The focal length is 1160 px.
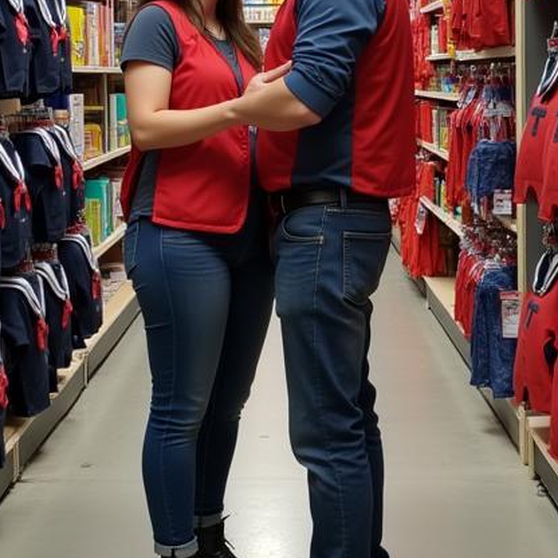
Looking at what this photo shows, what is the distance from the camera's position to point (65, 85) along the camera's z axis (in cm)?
411

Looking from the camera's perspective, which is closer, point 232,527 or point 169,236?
point 169,236

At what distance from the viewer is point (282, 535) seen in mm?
3486

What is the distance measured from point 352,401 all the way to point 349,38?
783 millimetres

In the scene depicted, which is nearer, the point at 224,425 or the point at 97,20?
the point at 224,425

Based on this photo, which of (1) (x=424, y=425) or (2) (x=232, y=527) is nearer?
(2) (x=232, y=527)

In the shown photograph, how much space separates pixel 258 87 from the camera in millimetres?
2356

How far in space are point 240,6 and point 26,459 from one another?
1987mm

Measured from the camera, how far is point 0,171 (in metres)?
3.38

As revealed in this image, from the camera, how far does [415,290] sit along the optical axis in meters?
7.70

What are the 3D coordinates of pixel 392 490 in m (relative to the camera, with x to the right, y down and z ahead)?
(0.37, 0.68, 3.87)

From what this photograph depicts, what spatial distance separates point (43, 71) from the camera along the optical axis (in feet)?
12.3

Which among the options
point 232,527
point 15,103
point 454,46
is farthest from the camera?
point 454,46

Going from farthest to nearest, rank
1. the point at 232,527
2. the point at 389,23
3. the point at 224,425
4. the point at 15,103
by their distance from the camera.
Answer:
the point at 15,103, the point at 232,527, the point at 224,425, the point at 389,23

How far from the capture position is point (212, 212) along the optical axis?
8.56ft

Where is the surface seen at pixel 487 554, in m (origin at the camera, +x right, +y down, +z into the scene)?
(0.58, 0.76, 3.34)

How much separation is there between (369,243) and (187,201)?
426mm

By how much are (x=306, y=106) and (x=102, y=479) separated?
2058mm

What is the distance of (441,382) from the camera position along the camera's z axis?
17.3 ft

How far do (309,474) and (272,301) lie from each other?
53 cm

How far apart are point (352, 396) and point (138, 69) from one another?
0.86m

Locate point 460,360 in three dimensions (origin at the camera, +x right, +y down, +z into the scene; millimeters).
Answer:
(879, 385, 5686)

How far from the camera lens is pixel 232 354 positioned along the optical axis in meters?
2.86
